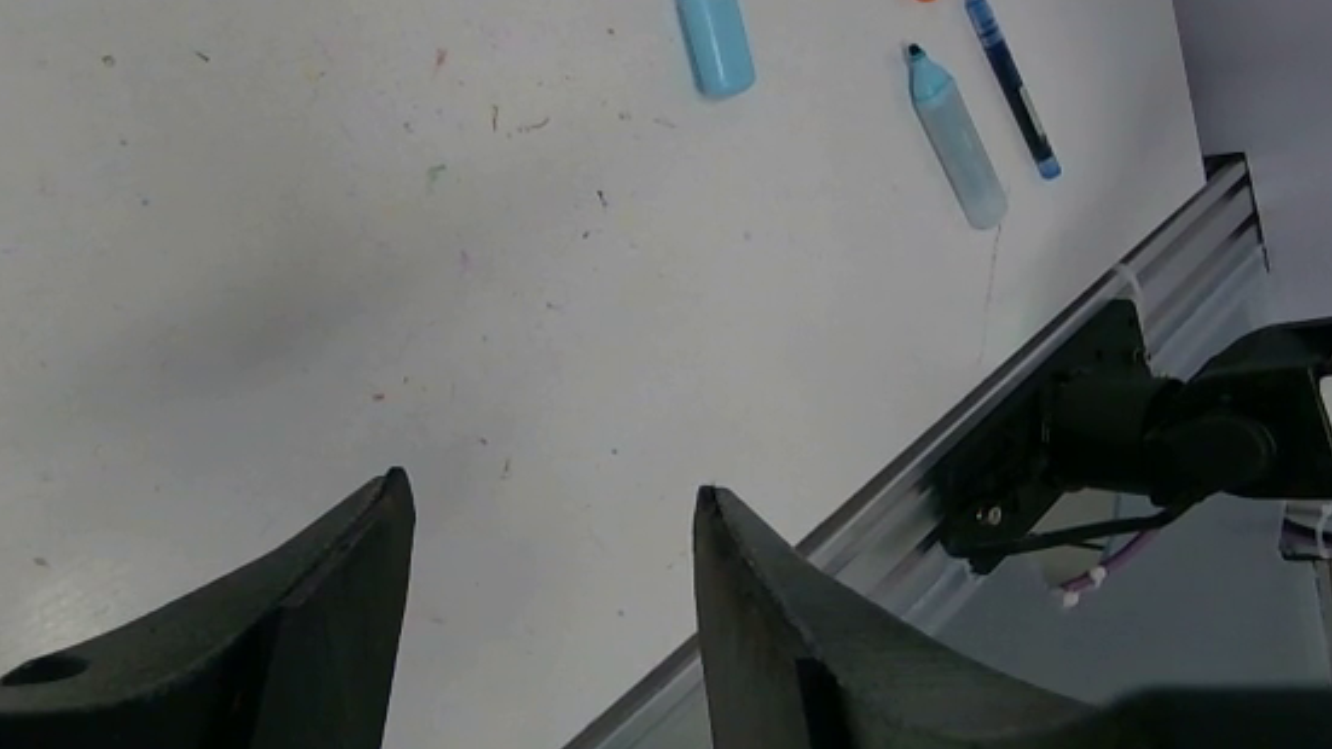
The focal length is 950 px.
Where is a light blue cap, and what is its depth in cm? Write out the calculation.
Position in the image: (714, 39)
Edges: (684, 46), (745, 32)
Size in the image = √((745 - 684)² + (46 - 32)²) = 63 px
Actual size ≈ 2.5 cm
Depth = focal length × actual size / size in the image = 950 × 2.5 / 63 = 37.7 cm
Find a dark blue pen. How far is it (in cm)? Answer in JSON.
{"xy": [1006, 76], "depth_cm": 49.1}
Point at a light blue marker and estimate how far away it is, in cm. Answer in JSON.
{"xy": [956, 134], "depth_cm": 46.0}
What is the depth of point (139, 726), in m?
0.062
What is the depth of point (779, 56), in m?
0.408
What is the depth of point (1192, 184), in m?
0.622
